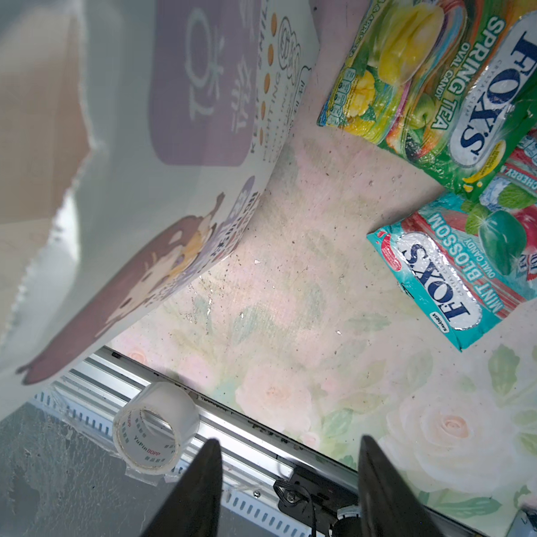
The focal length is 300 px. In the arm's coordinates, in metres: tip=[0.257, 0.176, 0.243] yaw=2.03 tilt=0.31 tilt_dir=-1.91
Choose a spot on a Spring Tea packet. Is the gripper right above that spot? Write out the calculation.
Spring Tea packet: pixel (452, 71)
Spot straight below the gripper: (329, 275)
Offset right in the image: about 0.085 m
Offset up in the image: about 0.156 m
Image right, in the arm's axes = (cos(yaw), sin(yaw)) = (cos(2.03), sin(2.03)) = (-0.443, 0.896)
Image up, in the arm's axes = (-sin(yaw), cos(yaw)) = (-0.896, -0.443)
Move = offset right * image right + offset up * image up = 0.085 * (-0.443, 0.896) + 0.156 * (-0.896, -0.443) = (-0.177, 0.007) m
Target = tip + move = (0.257, 0.176) + (-0.177, 0.007) = (0.080, 0.183) m
Distance to move = sqrt((-0.177)^2 + 0.007^2) = 0.177 m
Lined up (within 0.02 m)? 0.177 >= 0.02, so no
